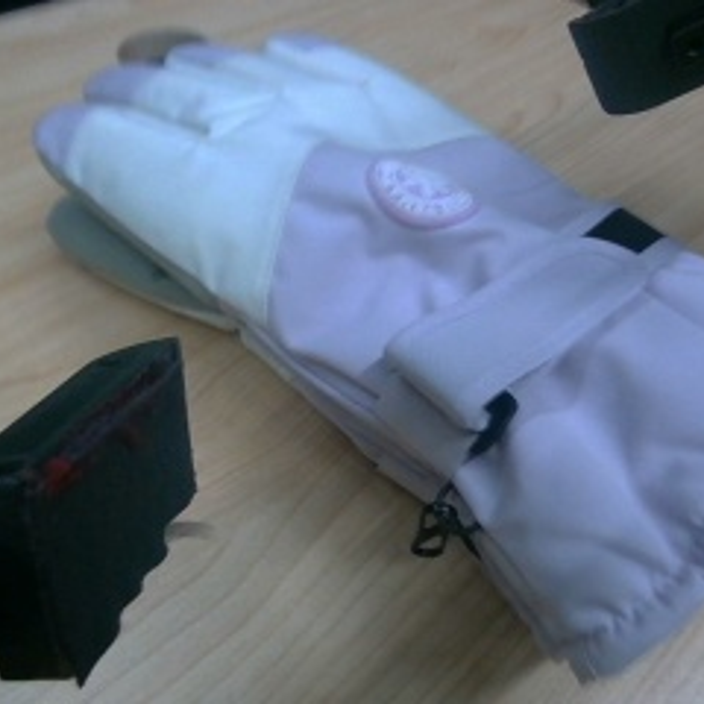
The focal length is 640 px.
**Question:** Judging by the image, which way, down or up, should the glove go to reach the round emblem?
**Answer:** up

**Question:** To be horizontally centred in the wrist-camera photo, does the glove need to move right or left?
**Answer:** left

